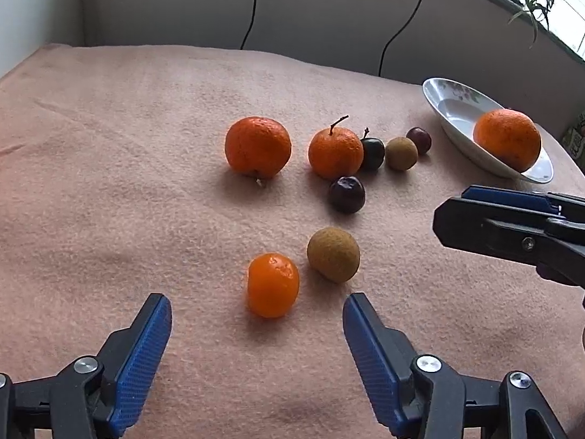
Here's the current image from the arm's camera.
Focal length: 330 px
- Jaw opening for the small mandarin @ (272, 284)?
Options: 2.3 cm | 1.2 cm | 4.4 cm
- 2.3 cm
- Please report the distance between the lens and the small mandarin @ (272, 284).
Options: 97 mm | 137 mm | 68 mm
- 137 mm
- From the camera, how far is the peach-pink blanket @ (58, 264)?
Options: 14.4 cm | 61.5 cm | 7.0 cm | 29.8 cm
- 14.4 cm
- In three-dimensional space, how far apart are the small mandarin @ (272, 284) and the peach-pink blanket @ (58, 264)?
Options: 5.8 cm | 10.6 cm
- 10.6 cm
